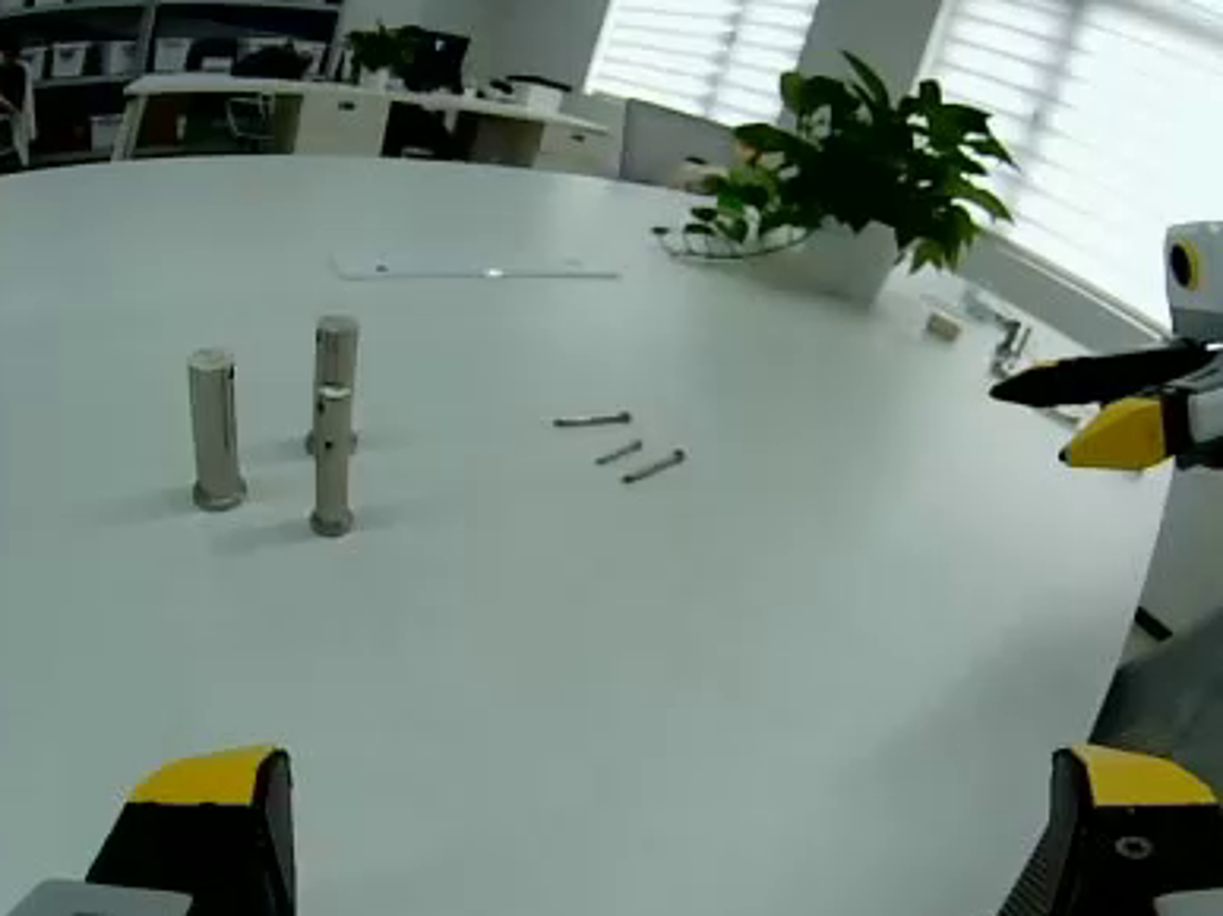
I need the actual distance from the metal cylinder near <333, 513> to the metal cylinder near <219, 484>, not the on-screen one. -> 54 millimeters.
